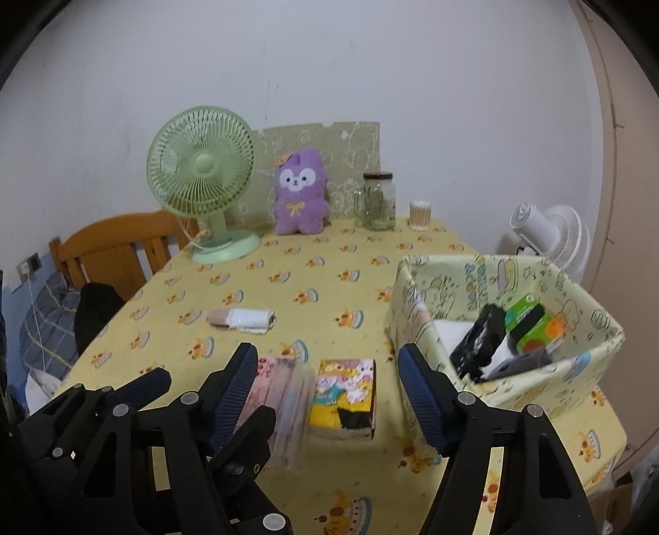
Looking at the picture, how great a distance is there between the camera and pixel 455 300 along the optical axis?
240 millimetres

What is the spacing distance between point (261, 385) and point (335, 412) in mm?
78

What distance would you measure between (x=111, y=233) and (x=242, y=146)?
2.254 feet

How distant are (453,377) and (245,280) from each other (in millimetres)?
380

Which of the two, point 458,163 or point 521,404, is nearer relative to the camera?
point 521,404

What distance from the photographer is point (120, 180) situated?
23.67 inches

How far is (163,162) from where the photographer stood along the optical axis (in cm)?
34.4

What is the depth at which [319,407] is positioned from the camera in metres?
0.181

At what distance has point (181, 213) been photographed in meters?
0.408

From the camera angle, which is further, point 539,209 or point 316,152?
point 539,209

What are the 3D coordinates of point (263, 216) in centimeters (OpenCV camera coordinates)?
(-18.4, -18.9, 70.0)

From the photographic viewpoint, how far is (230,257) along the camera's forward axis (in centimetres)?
51.0

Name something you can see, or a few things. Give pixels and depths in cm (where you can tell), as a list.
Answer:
- small cup (420, 214): 57.8 cm
- wooden chair (111, 247): 69.1 cm
- green fan (202, 181): 38.5 cm
- patterned fabric basket (474, 280): 23.0 cm
- white fan (548, 235)
- purple plush (301, 194): 57.1 cm

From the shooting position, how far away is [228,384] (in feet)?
0.271

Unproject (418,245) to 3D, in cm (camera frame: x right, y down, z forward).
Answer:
(18.8, -7.6, 50.2)

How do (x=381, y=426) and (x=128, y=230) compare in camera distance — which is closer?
(x=381, y=426)

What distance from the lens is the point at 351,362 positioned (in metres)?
0.221

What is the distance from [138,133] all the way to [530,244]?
124.2 centimetres
